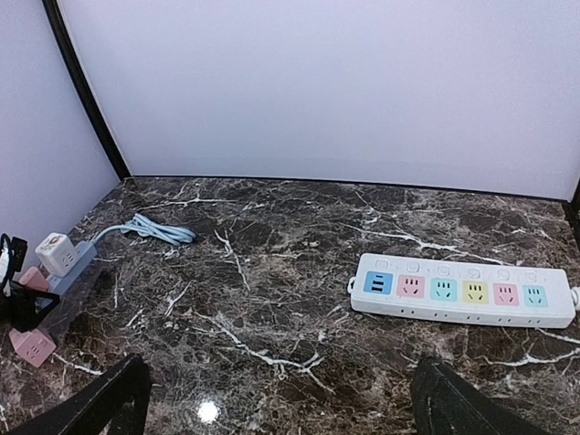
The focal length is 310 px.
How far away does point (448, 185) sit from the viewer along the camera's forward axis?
55.1 centimetres

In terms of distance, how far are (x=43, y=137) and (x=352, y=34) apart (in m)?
0.784

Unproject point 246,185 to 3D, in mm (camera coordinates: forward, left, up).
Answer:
(672, 95, 68)

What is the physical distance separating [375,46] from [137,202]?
638 millimetres

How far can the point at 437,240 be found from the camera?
1.465 feet

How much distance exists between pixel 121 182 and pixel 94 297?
0.464 metres

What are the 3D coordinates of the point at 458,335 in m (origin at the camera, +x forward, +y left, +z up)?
(0.323, -0.204, -0.142)

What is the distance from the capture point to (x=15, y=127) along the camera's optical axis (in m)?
0.551

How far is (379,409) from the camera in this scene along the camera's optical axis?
28.1 centimetres

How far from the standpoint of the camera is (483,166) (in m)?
0.500

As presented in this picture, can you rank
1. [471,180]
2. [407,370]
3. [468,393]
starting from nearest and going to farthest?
[468,393], [407,370], [471,180]

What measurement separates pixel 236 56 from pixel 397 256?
0.459 metres

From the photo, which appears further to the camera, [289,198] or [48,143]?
[48,143]

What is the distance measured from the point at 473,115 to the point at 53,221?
1.005 meters

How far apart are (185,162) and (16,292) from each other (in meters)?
0.525

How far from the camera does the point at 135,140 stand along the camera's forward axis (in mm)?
796

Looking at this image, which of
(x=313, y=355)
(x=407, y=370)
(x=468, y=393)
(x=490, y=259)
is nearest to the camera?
(x=468, y=393)

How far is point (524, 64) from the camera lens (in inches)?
14.22

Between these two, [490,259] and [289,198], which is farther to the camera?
[289,198]

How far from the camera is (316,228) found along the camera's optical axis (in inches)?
20.61

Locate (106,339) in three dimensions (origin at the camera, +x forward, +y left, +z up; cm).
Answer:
(41.1, 28.9, -19.3)

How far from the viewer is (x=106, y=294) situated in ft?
1.603

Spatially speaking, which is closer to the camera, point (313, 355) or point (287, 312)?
point (313, 355)
